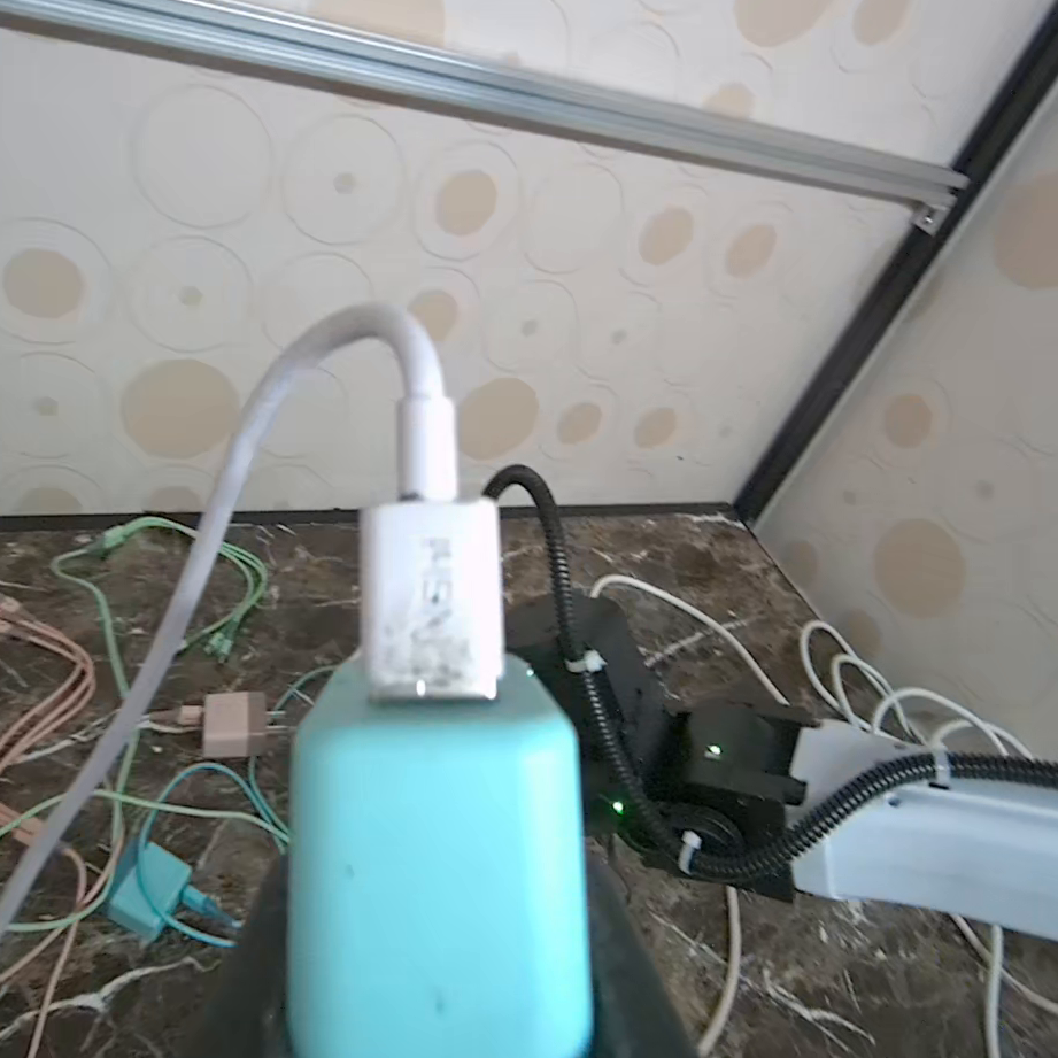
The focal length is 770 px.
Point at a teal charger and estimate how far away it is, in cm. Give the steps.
Position in the image: (439, 883)
Endpoints: (290, 903), (586, 903)
Size in pixels = 586 − 290 = 296 px
Real size ≈ 2.5 cm
Distance = focal length × real size / size in pixels = 770 × 2.5 / 296 = 6.5 cm
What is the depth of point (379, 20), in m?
0.561
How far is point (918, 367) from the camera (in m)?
0.878
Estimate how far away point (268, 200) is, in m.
0.624
